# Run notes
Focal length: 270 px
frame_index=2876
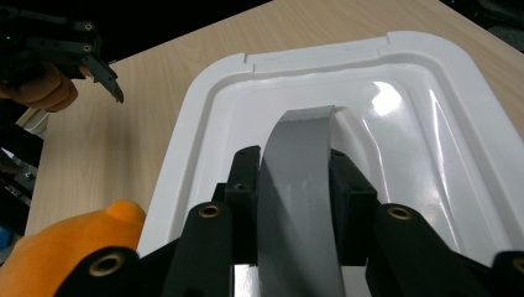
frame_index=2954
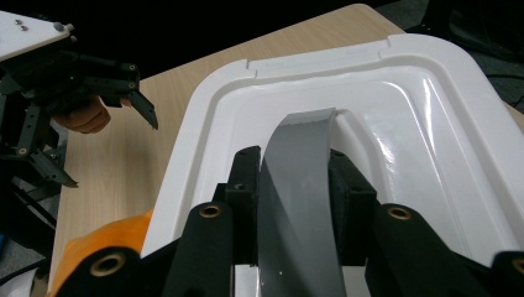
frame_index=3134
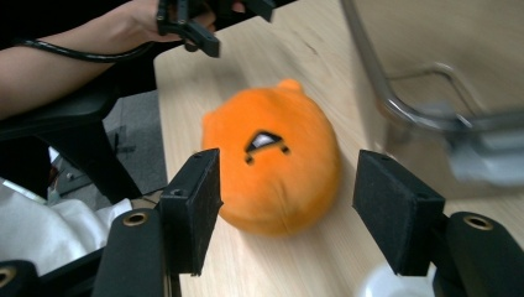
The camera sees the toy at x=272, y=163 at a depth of 187 millimeters.
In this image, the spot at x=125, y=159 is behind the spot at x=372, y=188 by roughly 1317 millimeters.
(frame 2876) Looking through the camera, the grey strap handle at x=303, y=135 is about 91 millimeters away.
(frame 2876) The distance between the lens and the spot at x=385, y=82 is 171 millimeters.
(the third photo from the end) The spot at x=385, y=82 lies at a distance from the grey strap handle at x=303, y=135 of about 110 millimeters.
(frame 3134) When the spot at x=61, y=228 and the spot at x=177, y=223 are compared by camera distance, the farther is the spot at x=61, y=228.
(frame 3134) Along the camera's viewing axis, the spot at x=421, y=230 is 71 millimeters out.
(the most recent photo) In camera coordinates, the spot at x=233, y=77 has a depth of 436 millimeters.
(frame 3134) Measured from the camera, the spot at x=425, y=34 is 397 millimeters away.
